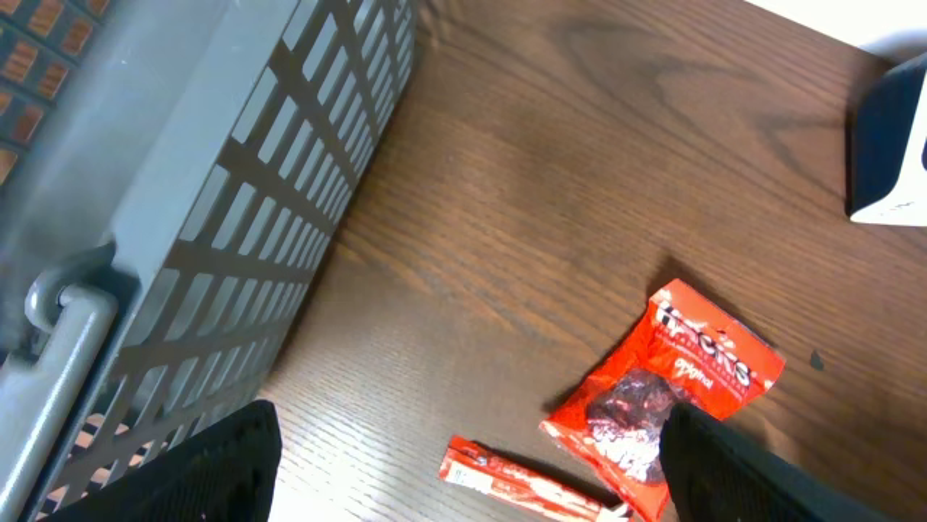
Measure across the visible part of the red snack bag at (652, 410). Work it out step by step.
True size ≈ 15.4 cm
Edge pixels: (598, 473), (732, 319)
Size in the image = sqrt((732 - 598)^2 + (473 - 319)^2) = 204 px
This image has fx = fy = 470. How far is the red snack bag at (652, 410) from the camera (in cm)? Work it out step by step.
Depth = focal length * true size / size in the image = 470 * 15.4 / 204 = 35.5 cm
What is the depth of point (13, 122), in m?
0.34
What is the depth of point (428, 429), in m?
0.37
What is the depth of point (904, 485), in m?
0.37
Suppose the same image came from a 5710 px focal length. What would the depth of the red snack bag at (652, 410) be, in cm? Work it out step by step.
Depth = focal length * true size / size in the image = 5710 * 15.4 / 204 = 431.0 cm
